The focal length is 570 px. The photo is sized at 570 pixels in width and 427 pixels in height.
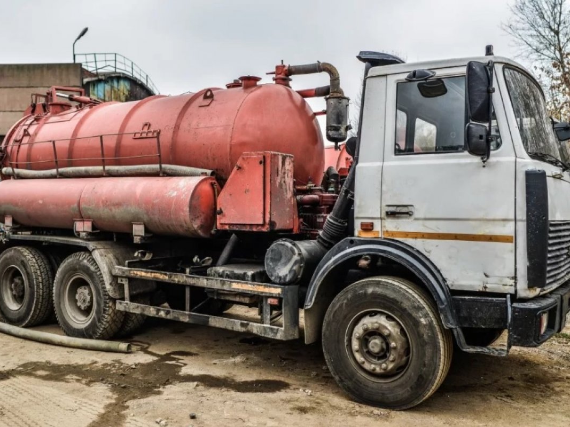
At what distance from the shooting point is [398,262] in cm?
464

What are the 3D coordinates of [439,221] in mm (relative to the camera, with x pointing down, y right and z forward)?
(60, 1204, 4427)

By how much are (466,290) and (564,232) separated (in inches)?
40.4

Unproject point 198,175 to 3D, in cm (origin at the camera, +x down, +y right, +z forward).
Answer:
(-40, -92, 604)

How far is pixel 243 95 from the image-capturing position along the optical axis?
19.6 feet

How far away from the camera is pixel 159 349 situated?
657 cm

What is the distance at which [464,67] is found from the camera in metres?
4.43

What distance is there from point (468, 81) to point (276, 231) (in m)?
2.39

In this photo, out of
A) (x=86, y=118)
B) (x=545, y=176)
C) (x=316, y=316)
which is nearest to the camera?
(x=545, y=176)

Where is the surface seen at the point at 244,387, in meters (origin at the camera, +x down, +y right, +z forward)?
(1.59, -0.37, 5.18)

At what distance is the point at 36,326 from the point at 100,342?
1884 mm

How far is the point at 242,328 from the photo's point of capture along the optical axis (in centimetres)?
541

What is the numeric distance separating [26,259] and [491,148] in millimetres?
6245

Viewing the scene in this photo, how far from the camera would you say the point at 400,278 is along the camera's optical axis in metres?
4.68

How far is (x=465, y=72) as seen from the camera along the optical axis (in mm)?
4412

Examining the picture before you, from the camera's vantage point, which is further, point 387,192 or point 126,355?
point 126,355

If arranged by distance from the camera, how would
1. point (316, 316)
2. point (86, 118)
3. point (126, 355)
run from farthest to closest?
1. point (86, 118)
2. point (126, 355)
3. point (316, 316)

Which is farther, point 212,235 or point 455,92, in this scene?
point 212,235

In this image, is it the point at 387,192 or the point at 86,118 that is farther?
the point at 86,118

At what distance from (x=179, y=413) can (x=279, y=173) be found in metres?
2.32

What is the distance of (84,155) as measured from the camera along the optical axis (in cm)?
723

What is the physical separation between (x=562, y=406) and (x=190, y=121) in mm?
4511

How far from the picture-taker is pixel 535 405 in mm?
4681
